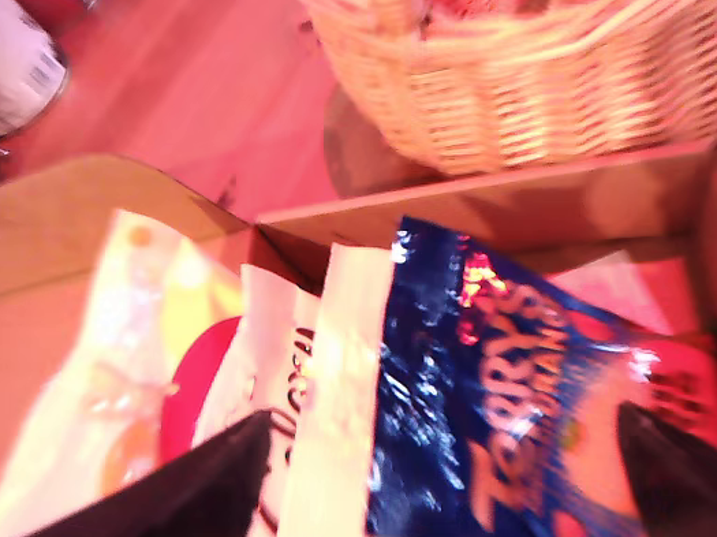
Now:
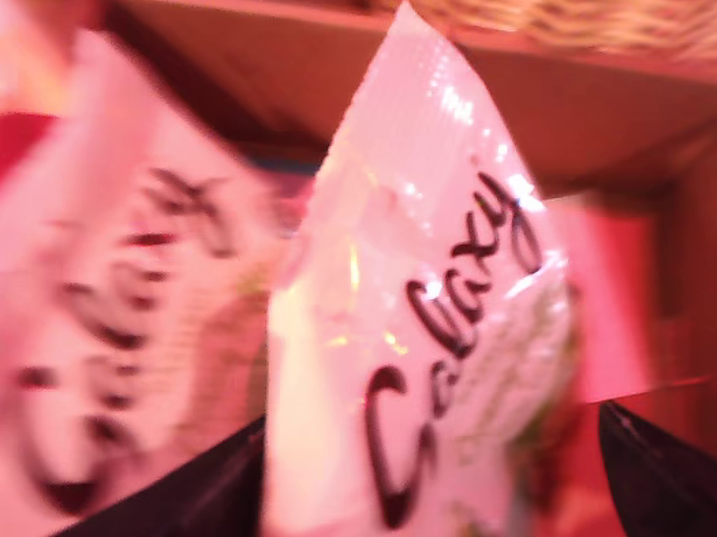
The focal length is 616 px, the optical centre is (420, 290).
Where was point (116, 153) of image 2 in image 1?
[277, 327]
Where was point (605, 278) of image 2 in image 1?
[652, 313]
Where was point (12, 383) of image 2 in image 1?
hidden
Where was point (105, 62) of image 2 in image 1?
[262, 278]
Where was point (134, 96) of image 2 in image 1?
[280, 291]
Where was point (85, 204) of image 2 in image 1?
[266, 361]
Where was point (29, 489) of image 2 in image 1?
[264, 525]
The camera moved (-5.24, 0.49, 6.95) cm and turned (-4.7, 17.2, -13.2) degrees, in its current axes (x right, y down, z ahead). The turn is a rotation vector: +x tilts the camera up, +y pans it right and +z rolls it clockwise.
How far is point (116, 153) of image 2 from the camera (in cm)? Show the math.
In image 1: (277, 327)
Lens distortion: small
Corrected for the turn = (277, 327) rotated by (4.7, -17.2, 13.2) degrees = (63, 217)
Parallax in y = 217 − 153 = 64 px
Pixels from centre = 217 − 290 = -73 px
Depth = (focal length × move down − pixels from centre × move ahead) ÷ parallax = (616 × 0.49 − (-73) × 6.95) ÷ 64 = (301.84 − (-507.35)) ÷ 64 = 809.19 ÷ 64 = 12.6 cm
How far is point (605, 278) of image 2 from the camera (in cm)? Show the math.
In image 1: (652, 313)
Lens distortion: small
Corrected for the turn = (652, 313) rotated by (4.7, -17.2, 13.2) degrees = (453, 291)
Parallax in x = 453 − 605 = -152 px
Pixels from centre = 453 − 420 = 33 px
Depth = (focal length × move right − pixels from centre × move ahead) ÷ parallax = (616 × (-5.24) − 33 × 6.95) ÷ (-152) = (-3227.84 − 229.35) ÷ (-152) = -3457.19 ÷ (-152) = 22.7 cm
